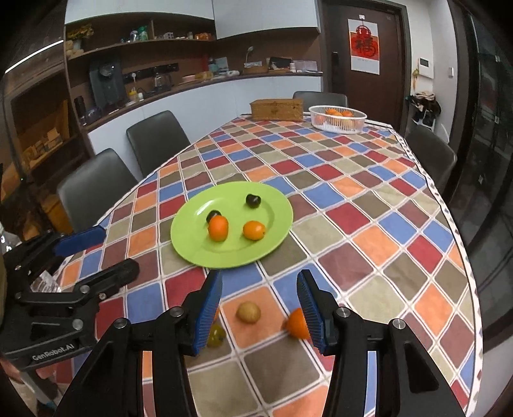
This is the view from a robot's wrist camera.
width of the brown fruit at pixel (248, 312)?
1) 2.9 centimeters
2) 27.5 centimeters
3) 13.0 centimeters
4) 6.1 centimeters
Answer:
1)
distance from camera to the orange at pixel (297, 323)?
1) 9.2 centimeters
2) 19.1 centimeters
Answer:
2)
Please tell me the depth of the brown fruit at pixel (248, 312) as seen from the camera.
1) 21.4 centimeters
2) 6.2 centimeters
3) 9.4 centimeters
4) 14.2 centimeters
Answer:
1)
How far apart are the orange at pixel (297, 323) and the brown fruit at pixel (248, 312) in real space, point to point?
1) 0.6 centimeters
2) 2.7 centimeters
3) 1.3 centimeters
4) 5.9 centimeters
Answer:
4)
